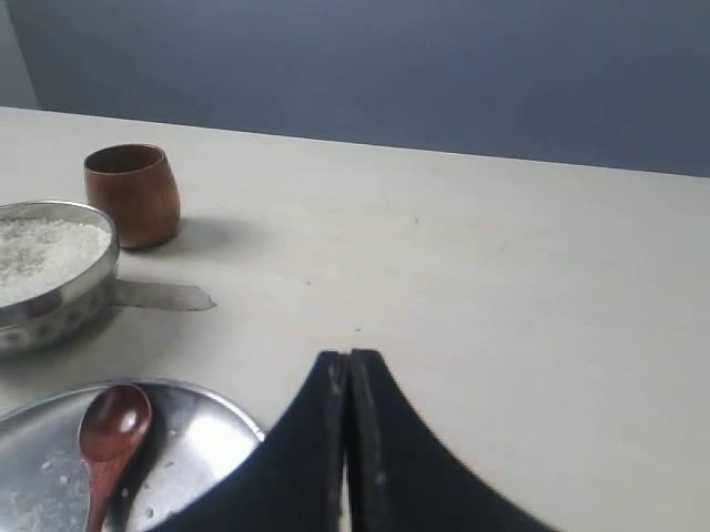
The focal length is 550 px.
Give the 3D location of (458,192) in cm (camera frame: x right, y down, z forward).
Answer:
(11.3, -5.5, 58.7)

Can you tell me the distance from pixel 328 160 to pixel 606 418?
423 millimetres

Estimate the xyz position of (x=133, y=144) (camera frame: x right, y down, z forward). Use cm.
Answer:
(-19.8, -8.9, 49.4)

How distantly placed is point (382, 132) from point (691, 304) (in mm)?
601

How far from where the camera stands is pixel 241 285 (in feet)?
1.464

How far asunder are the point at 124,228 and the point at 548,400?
0.356 m

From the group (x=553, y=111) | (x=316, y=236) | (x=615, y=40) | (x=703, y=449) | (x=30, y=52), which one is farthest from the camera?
(x=30, y=52)

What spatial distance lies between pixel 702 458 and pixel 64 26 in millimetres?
1139

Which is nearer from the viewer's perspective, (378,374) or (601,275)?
(378,374)

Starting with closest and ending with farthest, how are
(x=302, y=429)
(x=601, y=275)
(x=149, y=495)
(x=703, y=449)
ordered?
(x=302, y=429) → (x=149, y=495) → (x=703, y=449) → (x=601, y=275)

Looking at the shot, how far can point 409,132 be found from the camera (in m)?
0.927

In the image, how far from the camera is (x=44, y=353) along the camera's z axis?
0.379 meters

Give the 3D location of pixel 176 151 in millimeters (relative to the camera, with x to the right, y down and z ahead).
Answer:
(-217, -113, 673)

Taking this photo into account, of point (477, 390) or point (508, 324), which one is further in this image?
point (508, 324)

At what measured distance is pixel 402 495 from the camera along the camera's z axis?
0.217 ft

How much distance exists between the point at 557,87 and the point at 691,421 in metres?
0.613

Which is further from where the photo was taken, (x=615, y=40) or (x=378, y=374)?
(x=615, y=40)

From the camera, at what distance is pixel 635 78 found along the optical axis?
2.615 ft

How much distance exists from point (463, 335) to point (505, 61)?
0.572 m

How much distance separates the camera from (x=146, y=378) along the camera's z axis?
0.342 metres

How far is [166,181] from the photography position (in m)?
0.476

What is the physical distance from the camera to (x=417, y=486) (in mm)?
69

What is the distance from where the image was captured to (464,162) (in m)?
0.652
